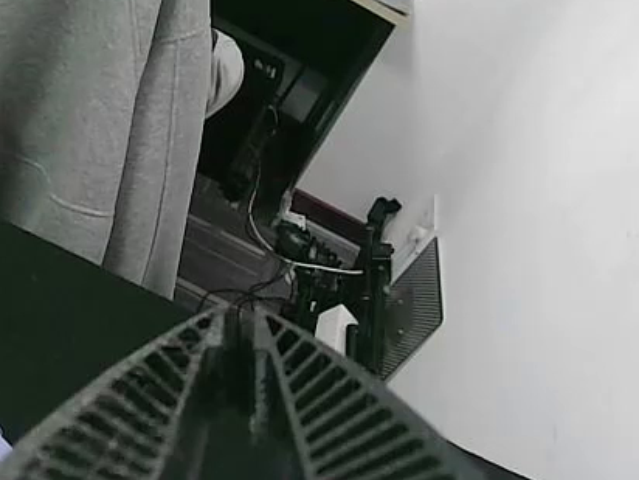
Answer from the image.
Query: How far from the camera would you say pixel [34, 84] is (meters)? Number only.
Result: 0.649
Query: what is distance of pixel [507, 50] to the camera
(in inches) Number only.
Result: 62.7
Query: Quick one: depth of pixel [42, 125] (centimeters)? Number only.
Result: 67.2
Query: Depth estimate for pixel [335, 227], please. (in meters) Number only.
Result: 1.961
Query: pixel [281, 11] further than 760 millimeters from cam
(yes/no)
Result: Yes.
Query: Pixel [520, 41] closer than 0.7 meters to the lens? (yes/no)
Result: No.
